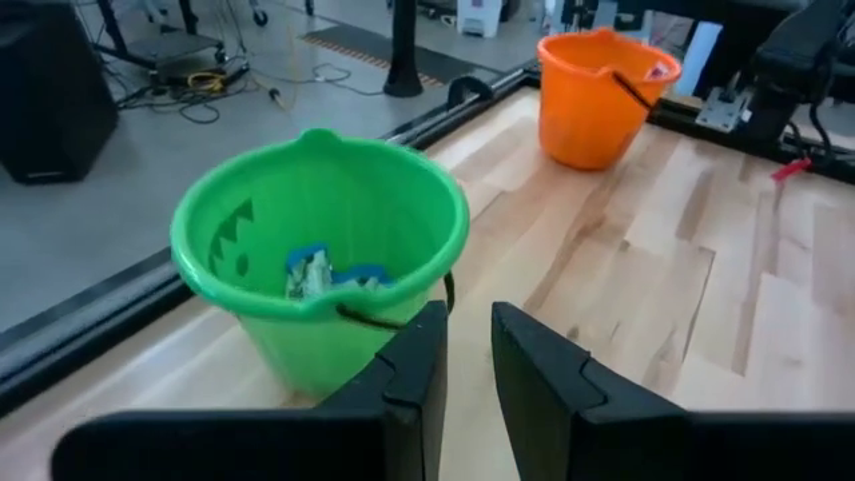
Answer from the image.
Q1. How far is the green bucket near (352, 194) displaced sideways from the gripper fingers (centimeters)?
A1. Left 6.9 cm

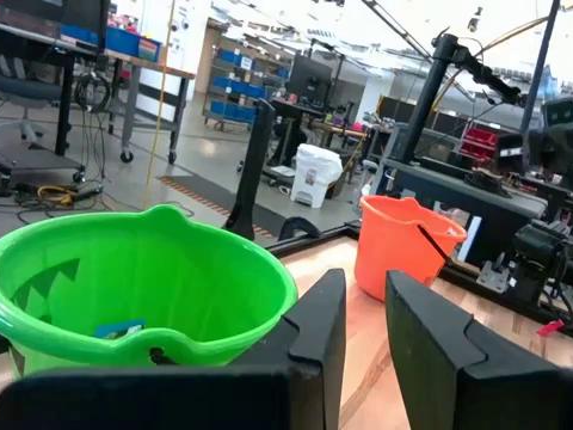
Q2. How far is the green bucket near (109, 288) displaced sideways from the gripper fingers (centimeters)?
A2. Left 16.6 cm

